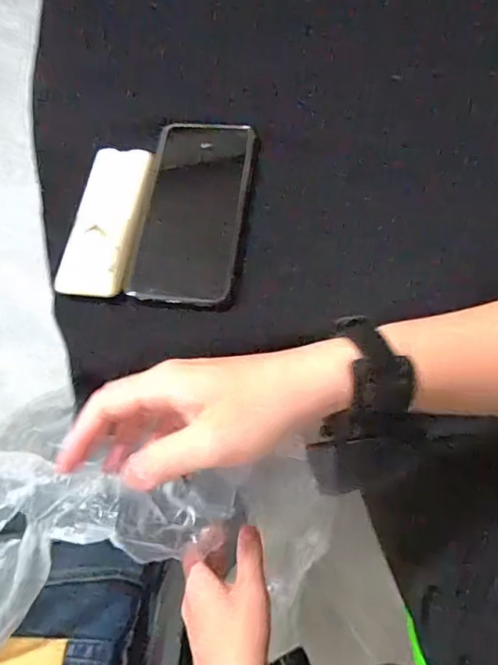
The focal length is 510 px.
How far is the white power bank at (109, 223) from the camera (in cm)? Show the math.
Edge pixels: (123, 151), (85, 297)
Actual span: about 11.4 cm
Span in the image = sqrt((123 - 85)^2 + (297 - 151)^2) = 151 px
Distance = focal length * actual span / span in the image = 510 * 11.4 / 151 = 38.5 cm
